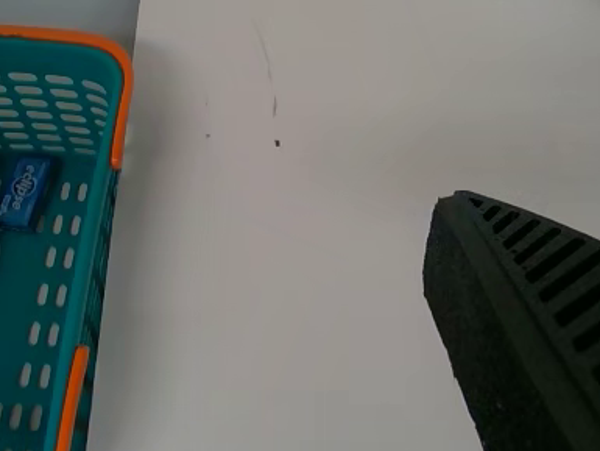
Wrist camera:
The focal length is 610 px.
Operator: I want to know how far the blue box located at (25, 192) is from the camera. Report lengths in m.
Robot: 0.592
Operator: Is point (310, 5) nearer to the point the photo was taken from than point (268, 259)?
Robot: no
Operator: Point (197, 31) — depth (m)?
Robot: 0.535
Operator: How far does point (158, 56) lie from the point of view of this shot (m)?
Robot: 0.523
Operator: depth from camera for point (493, 52)
Report lengths in m.
Robot: 0.550
Operator: From the camera, how far is point (385, 7) (m)?
Robot: 0.560
Operator: Find the distance between point (197, 31) and the blue box located at (25, 192). Report lengths in m.
Robot: 0.240
